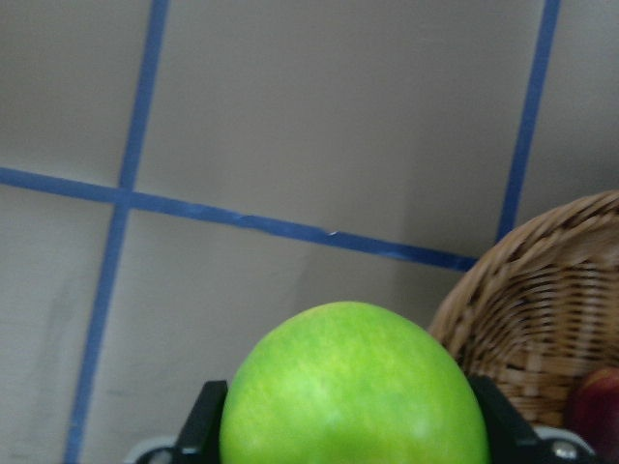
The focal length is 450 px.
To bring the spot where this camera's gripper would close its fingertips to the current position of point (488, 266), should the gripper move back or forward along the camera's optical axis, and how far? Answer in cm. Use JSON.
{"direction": "forward", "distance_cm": 5.6}

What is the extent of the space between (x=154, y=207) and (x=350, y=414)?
0.637 feet

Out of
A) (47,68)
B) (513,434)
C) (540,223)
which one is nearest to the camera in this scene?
(513,434)

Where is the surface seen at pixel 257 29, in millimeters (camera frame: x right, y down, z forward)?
(-32, -122, 271)

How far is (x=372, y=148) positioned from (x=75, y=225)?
186 mm

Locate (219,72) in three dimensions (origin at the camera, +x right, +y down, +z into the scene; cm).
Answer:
(-5.6, -9.6, 27.1)

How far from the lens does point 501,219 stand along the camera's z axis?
282 millimetres

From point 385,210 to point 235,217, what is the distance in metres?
0.092

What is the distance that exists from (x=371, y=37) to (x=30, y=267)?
25.0 centimetres

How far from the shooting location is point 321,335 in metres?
0.138

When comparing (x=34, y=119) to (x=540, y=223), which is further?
(x=34, y=119)

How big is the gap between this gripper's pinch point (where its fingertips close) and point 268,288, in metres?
0.126

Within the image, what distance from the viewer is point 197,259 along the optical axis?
0.904 ft

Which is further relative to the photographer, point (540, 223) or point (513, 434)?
point (540, 223)

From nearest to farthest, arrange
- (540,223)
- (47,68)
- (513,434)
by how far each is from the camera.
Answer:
(513,434) < (540,223) < (47,68)

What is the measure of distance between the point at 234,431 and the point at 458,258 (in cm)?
19.5

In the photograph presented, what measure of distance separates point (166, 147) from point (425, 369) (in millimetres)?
206

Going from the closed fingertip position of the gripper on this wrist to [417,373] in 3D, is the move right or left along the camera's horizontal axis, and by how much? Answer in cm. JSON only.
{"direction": "right", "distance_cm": 1.9}

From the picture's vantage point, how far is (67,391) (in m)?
0.276

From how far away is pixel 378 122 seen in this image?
0.276 meters

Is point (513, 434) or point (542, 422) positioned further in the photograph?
point (542, 422)

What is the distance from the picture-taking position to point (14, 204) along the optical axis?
269 millimetres

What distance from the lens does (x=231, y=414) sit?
133mm

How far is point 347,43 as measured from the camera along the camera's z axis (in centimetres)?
27.4

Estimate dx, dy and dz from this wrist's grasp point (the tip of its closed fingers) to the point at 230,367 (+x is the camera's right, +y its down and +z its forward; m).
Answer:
(-0.062, 0.027, 0.119)

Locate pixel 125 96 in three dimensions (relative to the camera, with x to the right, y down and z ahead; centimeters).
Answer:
(-11.1, -8.1, 26.9)

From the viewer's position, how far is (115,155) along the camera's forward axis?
0.270m
